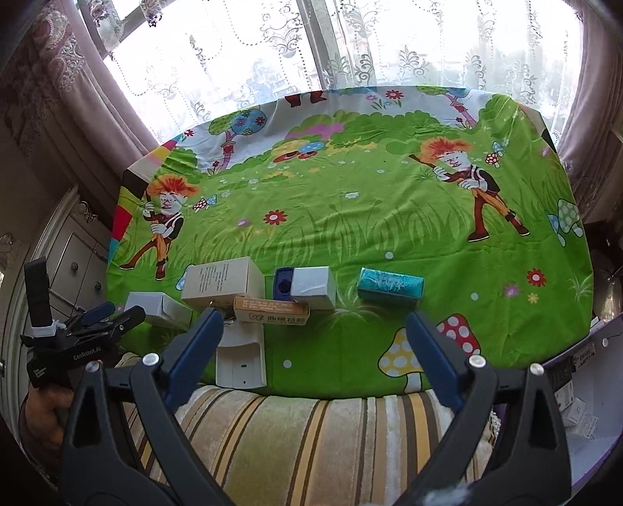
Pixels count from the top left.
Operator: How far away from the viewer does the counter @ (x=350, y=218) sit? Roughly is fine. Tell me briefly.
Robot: It's roughly 34 cm from the lens.
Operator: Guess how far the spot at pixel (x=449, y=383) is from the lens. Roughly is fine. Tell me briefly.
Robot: I'd estimate 6 cm.
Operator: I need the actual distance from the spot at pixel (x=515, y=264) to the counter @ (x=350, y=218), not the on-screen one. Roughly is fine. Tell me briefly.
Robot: That's roughly 25 cm.
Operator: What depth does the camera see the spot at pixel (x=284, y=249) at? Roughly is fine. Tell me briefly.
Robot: Around 34 cm.
